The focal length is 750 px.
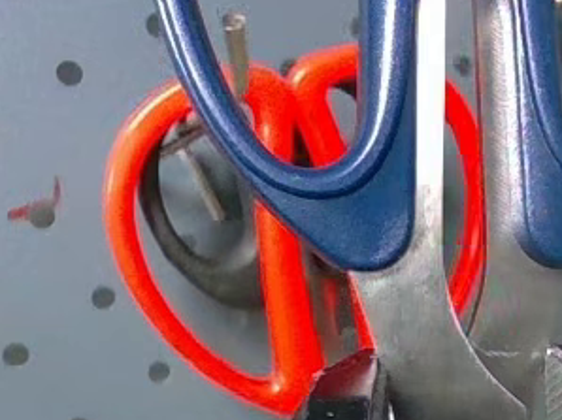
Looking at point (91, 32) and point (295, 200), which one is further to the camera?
point (91, 32)

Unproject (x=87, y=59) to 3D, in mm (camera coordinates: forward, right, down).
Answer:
(185, -44, -34)

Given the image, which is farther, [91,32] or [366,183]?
[91,32]

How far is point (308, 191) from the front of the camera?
0.087 m

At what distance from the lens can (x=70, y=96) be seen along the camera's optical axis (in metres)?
0.184

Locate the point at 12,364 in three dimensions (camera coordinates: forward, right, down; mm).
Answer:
(184, -64, 37)

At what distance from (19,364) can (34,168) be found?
4.7 cm

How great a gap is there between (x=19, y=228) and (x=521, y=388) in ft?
0.426

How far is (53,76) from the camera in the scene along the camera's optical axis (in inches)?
7.21

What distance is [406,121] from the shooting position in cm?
9.0

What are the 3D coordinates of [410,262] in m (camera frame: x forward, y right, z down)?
(0.090, 0.016, 0.006)

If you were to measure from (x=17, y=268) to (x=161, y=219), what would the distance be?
0.036 meters

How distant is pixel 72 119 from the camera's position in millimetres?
185

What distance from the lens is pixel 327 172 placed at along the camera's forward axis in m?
0.088

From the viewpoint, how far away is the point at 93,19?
0.185 meters

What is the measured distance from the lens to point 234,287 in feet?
0.599

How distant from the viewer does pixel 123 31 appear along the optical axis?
0.612 ft

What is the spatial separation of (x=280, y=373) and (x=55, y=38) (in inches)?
3.64
